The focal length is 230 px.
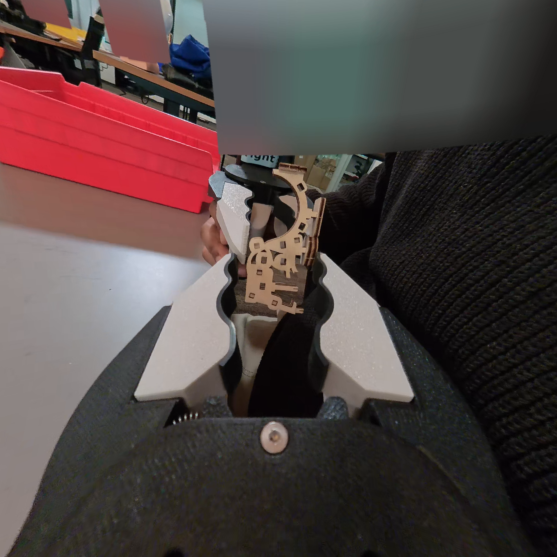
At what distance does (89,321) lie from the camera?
0.623 ft

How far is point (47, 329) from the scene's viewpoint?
17.4 centimetres

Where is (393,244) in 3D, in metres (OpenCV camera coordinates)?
(0.093, -0.027, 0.189)

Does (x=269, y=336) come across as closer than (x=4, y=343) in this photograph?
No

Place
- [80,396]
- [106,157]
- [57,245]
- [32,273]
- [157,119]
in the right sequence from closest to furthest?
[80,396], [32,273], [57,245], [106,157], [157,119]

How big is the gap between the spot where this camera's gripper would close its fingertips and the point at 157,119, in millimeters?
489

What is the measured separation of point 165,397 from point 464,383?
13.1 centimetres

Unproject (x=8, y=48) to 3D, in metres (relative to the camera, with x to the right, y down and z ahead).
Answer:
(-2.182, -1.856, 1.887)

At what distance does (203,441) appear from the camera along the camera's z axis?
49 millimetres

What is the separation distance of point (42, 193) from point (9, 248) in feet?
0.416

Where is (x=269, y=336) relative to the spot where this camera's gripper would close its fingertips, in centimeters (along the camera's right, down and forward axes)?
(-1.0, 7.5, 9.3)

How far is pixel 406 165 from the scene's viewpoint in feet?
0.699

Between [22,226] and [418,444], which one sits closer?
[418,444]

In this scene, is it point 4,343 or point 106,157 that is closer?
point 4,343

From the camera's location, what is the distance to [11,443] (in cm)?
12.4

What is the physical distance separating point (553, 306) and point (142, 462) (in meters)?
0.146

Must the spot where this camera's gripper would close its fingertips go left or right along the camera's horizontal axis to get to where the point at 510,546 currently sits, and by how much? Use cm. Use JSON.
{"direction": "right", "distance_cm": 3.9}

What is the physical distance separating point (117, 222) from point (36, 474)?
0.883ft

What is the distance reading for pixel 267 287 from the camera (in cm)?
14.1

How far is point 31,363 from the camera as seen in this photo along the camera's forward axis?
154mm

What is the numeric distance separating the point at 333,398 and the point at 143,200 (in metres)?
0.419

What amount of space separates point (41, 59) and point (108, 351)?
4.254m

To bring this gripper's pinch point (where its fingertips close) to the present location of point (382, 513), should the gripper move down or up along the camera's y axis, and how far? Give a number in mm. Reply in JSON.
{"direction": "down", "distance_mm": 55}

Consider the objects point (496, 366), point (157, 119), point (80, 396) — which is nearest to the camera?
point (496, 366)

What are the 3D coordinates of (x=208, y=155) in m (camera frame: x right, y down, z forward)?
(-0.101, -0.177, 0.337)

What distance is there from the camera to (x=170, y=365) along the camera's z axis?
69mm

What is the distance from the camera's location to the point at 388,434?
51mm
